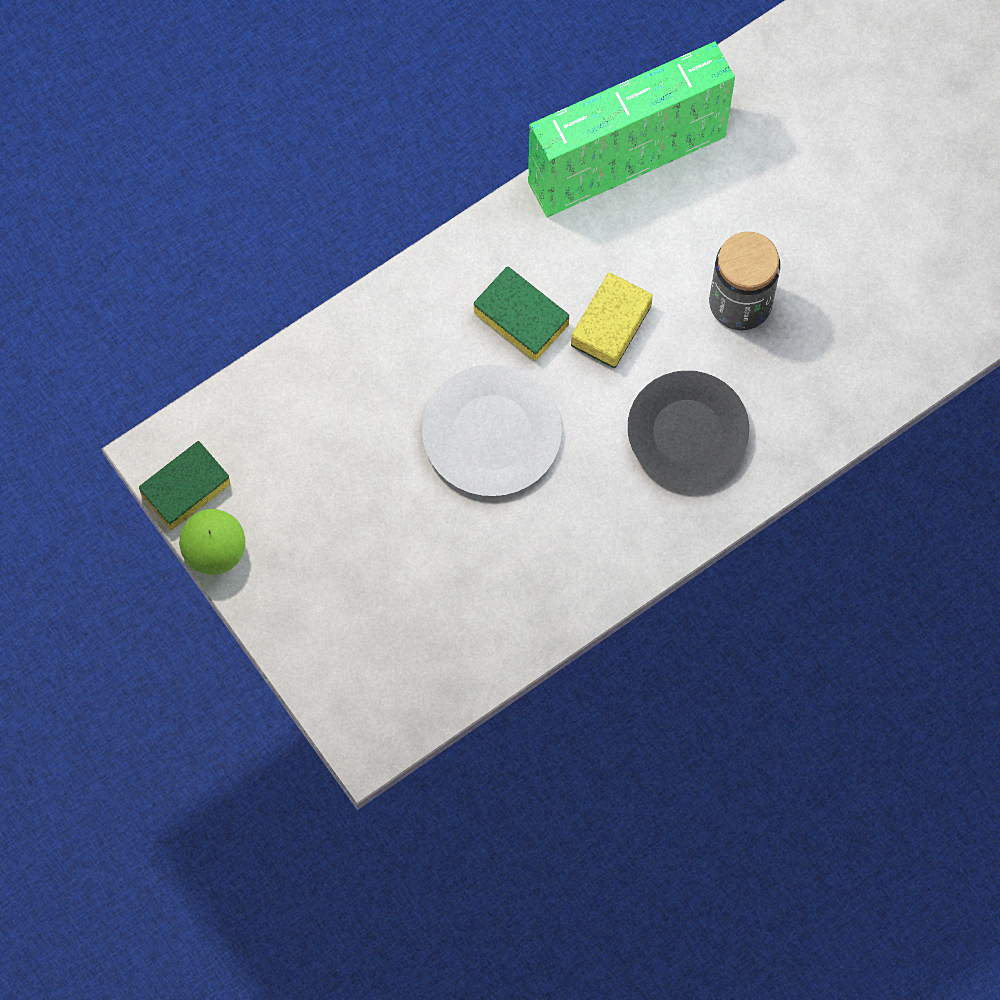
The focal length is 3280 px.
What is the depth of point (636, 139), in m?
4.194
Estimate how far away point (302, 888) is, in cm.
489.4
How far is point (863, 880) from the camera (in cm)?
490.0
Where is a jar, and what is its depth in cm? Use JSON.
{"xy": [744, 281], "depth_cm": 411.0}
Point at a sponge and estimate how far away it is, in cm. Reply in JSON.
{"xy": [521, 313], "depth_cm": 421.9}
